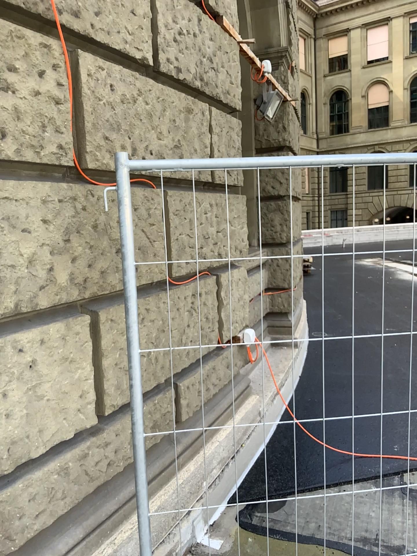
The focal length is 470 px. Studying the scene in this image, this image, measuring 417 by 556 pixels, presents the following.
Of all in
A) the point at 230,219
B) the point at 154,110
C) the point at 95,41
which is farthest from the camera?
the point at 230,219

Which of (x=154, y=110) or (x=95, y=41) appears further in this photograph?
(x=154, y=110)

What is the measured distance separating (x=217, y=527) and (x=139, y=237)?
66.0 inches

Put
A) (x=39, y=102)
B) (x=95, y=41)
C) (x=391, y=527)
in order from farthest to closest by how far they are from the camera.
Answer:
(x=391, y=527), (x=95, y=41), (x=39, y=102)

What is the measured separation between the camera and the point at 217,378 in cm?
296

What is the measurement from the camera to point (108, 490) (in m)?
2.04

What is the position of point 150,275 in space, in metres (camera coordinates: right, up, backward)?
(-0.29, 0.00, -2.25)

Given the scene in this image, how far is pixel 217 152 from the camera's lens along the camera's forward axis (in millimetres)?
2945

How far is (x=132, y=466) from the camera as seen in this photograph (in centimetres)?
217

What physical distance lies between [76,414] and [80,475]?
245 millimetres

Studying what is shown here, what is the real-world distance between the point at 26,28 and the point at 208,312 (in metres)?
1.74

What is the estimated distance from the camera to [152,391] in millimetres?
2260

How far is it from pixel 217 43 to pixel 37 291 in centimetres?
207

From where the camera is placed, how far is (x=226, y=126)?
3.06 metres

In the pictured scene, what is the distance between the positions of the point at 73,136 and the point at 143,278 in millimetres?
724

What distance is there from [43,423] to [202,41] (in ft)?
7.26

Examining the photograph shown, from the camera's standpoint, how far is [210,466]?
8.99 feet

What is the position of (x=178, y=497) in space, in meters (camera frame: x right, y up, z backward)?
(-0.16, -1.10, -2.32)

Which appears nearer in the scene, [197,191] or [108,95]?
[108,95]

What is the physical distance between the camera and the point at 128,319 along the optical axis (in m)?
1.51

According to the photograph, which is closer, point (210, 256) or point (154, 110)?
point (154, 110)

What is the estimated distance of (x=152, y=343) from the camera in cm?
224

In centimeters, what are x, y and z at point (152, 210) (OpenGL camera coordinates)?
(-28, 32, -226)
